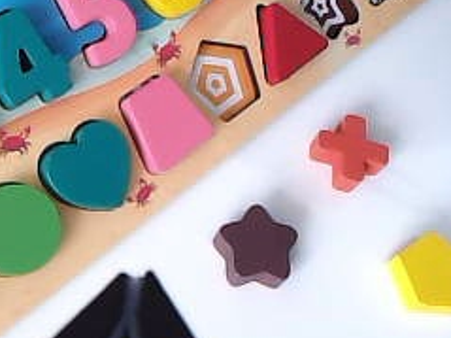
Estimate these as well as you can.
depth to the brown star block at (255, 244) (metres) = 0.349
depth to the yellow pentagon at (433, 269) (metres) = 0.369
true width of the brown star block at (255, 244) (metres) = 0.032
